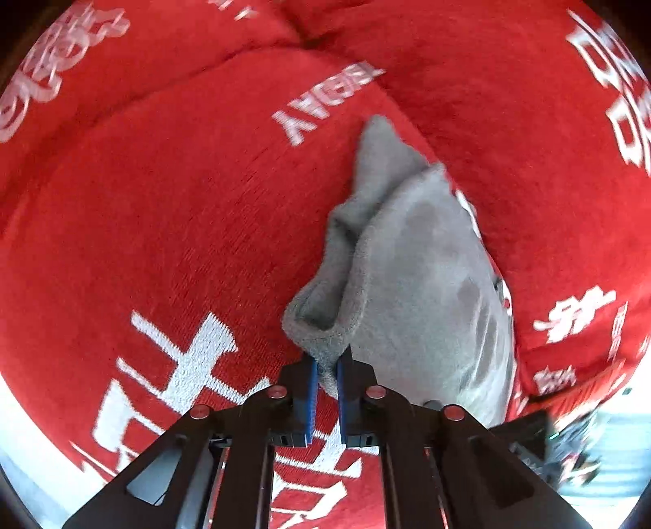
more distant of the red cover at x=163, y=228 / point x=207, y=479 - the red cover at x=163, y=228
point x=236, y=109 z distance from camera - 6.7 in
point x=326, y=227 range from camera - 7.5 in
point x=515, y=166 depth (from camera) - 9.3 in
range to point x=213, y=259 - 5.7 in
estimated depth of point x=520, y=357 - 19.4 in
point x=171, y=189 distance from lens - 5.3 in
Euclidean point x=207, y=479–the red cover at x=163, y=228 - 5.3 in
